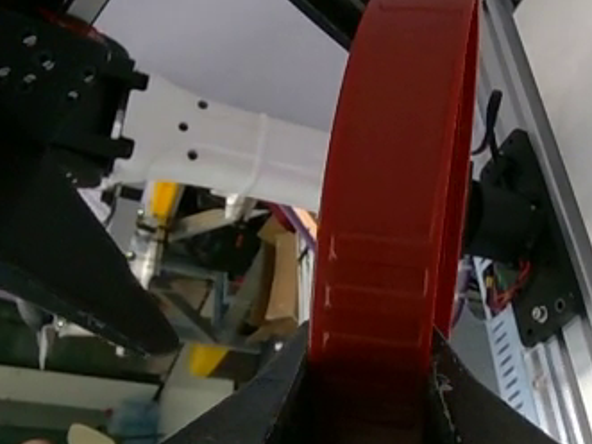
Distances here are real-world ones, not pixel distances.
What's the spatial distance between point [557, 135] and point [414, 240]?

20.9 in.

What's the spatial distance between point [206, 366] and point [360, 176]?

174.8 in.

What's the spatial distance between point [569, 226] and point [188, 278]?

159.4 in.

What depth would a depth sensor at the camera report for point [360, 176]?

4.1 in.

